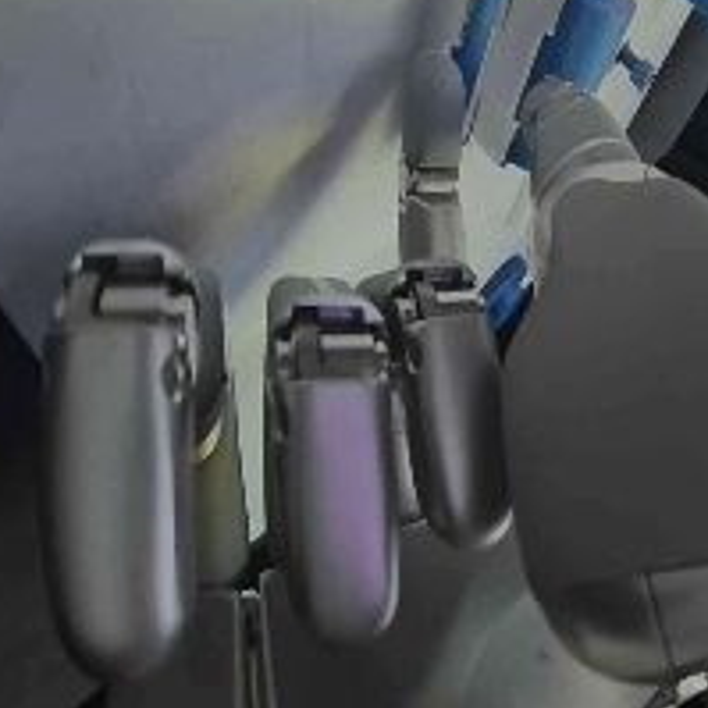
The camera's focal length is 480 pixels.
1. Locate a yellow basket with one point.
No yellow basket in view.
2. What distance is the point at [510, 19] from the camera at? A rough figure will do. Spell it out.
Eleven centimetres.
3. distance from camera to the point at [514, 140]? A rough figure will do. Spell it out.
Fourteen centimetres.
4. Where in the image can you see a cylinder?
[599, 26]
